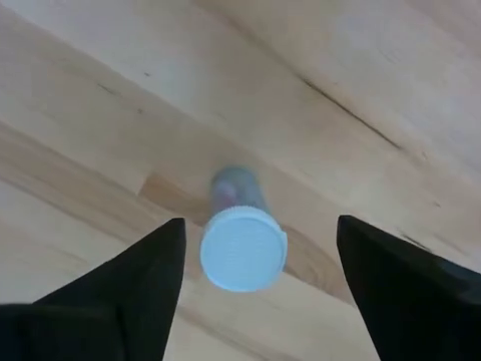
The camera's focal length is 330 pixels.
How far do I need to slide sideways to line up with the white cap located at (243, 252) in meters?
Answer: 0.009 m left
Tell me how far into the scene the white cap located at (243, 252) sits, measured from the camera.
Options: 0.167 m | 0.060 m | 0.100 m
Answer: 0.100 m
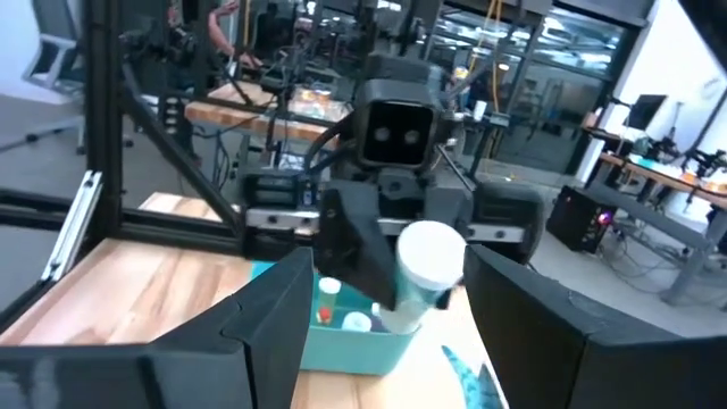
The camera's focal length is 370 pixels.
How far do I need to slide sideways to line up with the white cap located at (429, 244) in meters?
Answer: 0.016 m right
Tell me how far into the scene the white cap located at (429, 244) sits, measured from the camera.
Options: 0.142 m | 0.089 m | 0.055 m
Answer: 0.142 m
